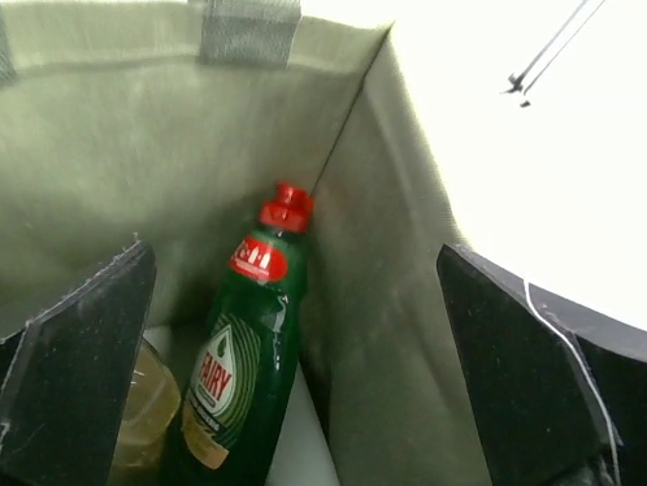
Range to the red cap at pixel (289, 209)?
The red cap at pixel (289, 209) sits about 30.4 centimeters away.
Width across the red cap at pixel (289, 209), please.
I'd estimate 2.9 centimeters.
